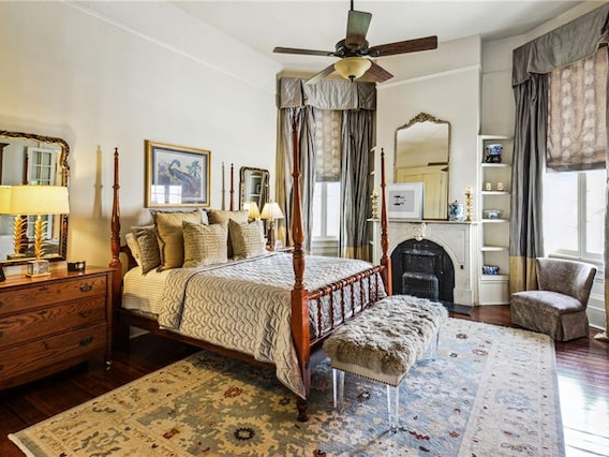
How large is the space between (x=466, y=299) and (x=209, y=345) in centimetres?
350

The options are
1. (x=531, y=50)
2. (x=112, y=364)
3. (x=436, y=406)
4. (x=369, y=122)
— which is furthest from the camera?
(x=369, y=122)

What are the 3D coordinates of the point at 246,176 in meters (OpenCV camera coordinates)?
(-0.82, -0.73, 4.99)

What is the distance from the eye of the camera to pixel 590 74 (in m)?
3.84

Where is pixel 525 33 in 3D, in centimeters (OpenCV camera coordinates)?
(285, -251, 457)

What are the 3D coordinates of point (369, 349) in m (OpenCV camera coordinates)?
(0.39, 0.72, 2.12)

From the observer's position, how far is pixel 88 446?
194 centimetres

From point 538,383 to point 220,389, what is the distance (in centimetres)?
234

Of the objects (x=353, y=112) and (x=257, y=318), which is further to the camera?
(x=353, y=112)

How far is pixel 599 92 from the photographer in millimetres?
3776

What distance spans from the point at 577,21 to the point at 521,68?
0.74m

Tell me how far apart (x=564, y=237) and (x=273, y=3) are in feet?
14.4

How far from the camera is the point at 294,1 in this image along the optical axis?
3.87m

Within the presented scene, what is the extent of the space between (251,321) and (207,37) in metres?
3.67

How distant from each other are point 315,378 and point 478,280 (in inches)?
121

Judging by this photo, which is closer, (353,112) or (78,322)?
(78,322)

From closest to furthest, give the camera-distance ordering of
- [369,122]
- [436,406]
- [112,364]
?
1. [436,406]
2. [112,364]
3. [369,122]

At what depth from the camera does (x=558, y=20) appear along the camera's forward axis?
13.6ft

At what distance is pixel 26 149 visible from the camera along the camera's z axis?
283cm

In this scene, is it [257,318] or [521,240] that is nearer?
[257,318]

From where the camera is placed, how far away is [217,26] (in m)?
4.38

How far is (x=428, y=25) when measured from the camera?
4.40 m

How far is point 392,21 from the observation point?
14.2 feet
